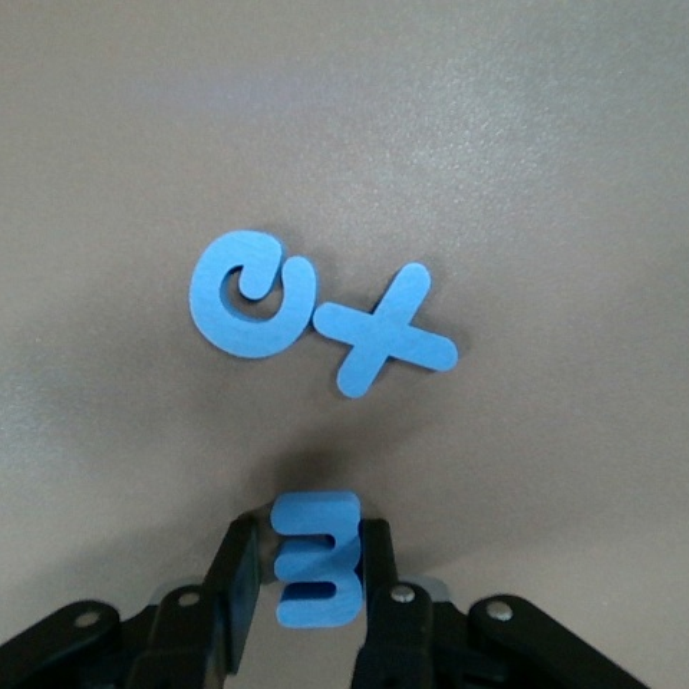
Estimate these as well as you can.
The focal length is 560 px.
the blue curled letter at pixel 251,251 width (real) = 0.03m
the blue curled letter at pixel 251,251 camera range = 0.14m
